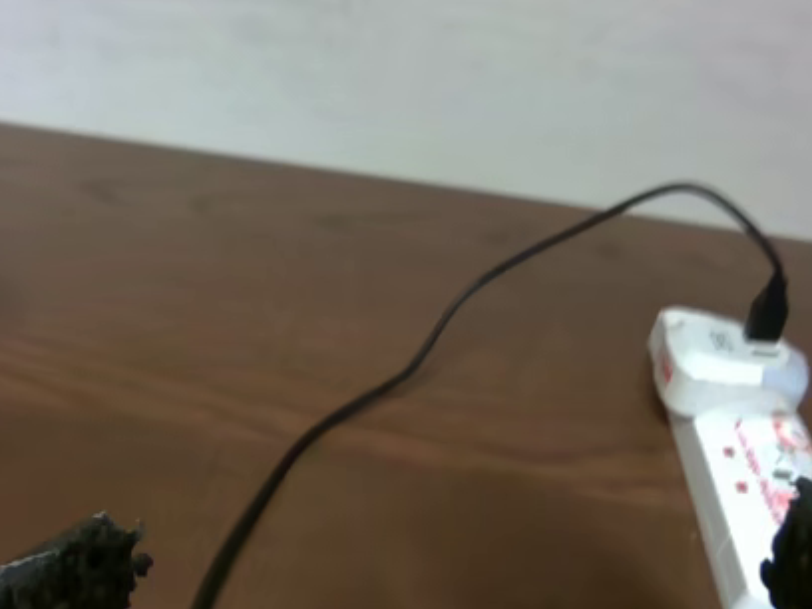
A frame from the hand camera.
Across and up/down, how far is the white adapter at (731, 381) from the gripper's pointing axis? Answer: You'd move 142 millimetres to the right and 77 millimetres down.
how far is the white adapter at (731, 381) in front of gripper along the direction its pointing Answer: About 206 millimetres, forward only.
